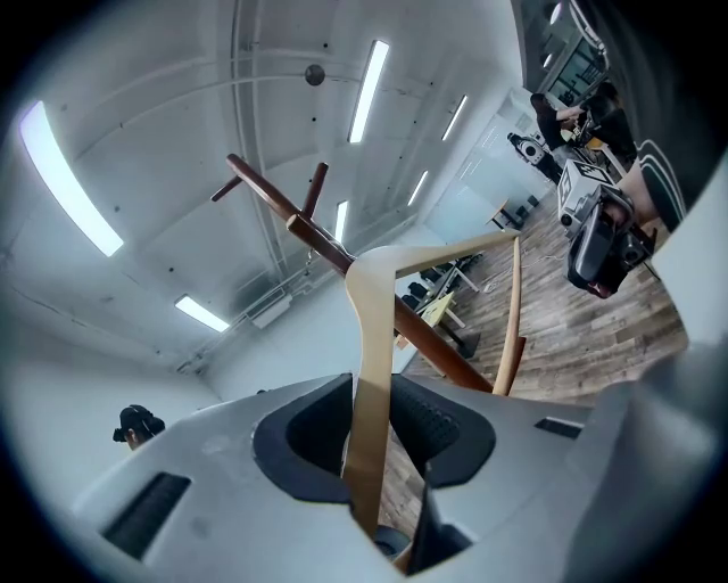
How far away does the spot at pixel (449, 145) sit from the point where this was shot? Round it. Roughly 4.0 m from the viewpoint.
Which one is farther, camera-wise: the spot at pixel (455, 147) or the spot at pixel (275, 252)? My answer is the spot at pixel (455, 147).
If I'm looking through this camera, how far away is the spot at pixel (493, 174)? Round it. I'd estimate 3.7 m.
From this vantage point, how far off is the spot at pixel (263, 219)? Round it. About 2.3 m.
What's the 3D distance the spot at pixel (275, 252) to the spot at pixel (226, 208)? Round it. Straight line: 1.3 m.
What is the distance between the camera and the spot at pixel (226, 208)? Round it. Its depth is about 1.7 m.
